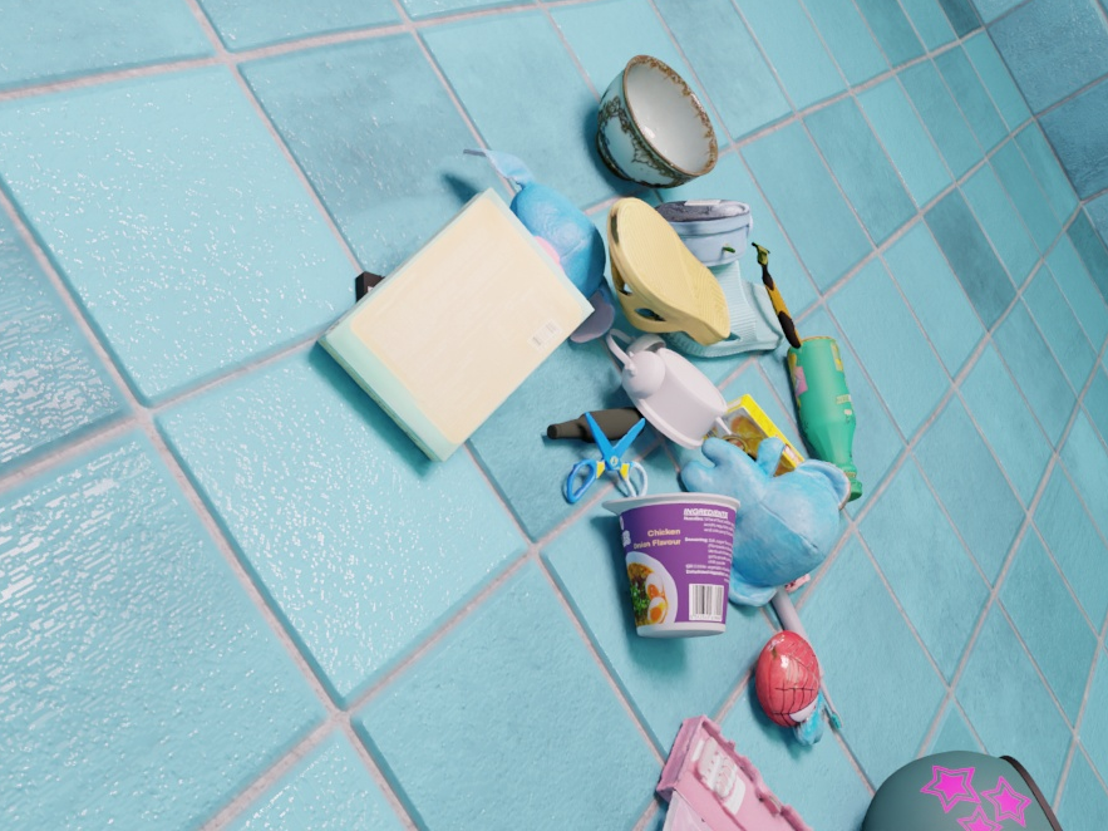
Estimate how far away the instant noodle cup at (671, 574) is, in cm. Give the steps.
Edges: (674, 492), (674, 637)
Actual size across the view ≈ 13.7 cm
Size in the image = 637 - 492 = 145 px
Focal length ≈ 1150 px
Distance from the camera = focal length * actual size / size in the image = 1150 * 13.7 / 145 = 108.7 cm
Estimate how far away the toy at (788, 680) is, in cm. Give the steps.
Edges: (791, 630), (802, 744)
Actual size across the view ≈ 11.9 cm
Size in the image = sqrt((802 - 791)^2 + (744 - 630)^2) = 115 px
Distance from the camera = focal length * actual size / size in the image = 1150 * 11.9 / 115 = 119.0 cm
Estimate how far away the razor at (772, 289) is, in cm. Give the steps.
Edges: (757, 243), (795, 348)
Actual size across the view ≈ 13.8 cm
Size in the image = sqrt((795 - 757)^2 + (348 - 243)^2) = 112 px
Distance from the camera = focal length * actual size / size in the image = 1150 * 13.8 / 112 = 141.7 cm
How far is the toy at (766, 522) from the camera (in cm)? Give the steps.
Edges: (681, 486), (850, 486)
Actual size across the view ≈ 18.1 cm
Size in the image = 850 - 681 = 169 px
Distance from the camera = focal length * actual size / size in the image = 1150 * 18.1 / 169 = 123.2 cm
